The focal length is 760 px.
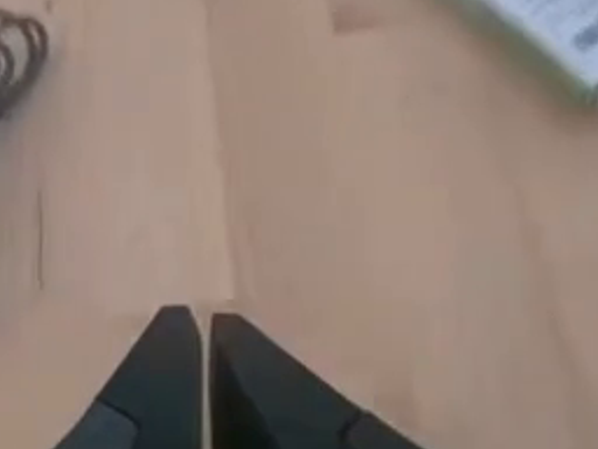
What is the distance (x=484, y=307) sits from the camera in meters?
0.238

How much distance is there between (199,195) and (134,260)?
0.032 metres

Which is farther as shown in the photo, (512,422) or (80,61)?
(80,61)

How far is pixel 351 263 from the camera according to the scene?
24.5 centimetres

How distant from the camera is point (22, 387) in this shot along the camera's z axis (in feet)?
0.766

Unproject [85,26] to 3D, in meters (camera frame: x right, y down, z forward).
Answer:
(-0.086, -0.079, 0.294)

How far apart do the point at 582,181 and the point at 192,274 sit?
124 millimetres

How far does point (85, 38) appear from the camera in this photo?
291 millimetres

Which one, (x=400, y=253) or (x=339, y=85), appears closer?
(x=400, y=253)

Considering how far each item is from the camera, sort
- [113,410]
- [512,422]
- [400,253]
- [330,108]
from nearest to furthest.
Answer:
[113,410], [512,422], [400,253], [330,108]

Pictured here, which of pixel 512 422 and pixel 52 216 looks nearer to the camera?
pixel 512 422

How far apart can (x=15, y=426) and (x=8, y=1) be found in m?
0.179

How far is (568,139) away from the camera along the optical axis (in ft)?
0.849

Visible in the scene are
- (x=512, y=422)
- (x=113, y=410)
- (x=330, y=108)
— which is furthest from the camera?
(x=330, y=108)

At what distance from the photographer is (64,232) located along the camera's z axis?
0.840 ft

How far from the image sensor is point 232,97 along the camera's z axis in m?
0.275

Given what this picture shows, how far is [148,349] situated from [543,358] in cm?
16.9

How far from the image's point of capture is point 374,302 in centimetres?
24.0

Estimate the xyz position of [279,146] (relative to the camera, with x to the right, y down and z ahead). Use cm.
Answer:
(-0.8, -2.7, 26.5)

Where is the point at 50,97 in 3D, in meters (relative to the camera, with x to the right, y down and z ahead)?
(-0.096, -0.049, 0.281)

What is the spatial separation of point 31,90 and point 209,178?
0.084 meters

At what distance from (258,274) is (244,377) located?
162mm

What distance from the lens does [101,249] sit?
0.253 m
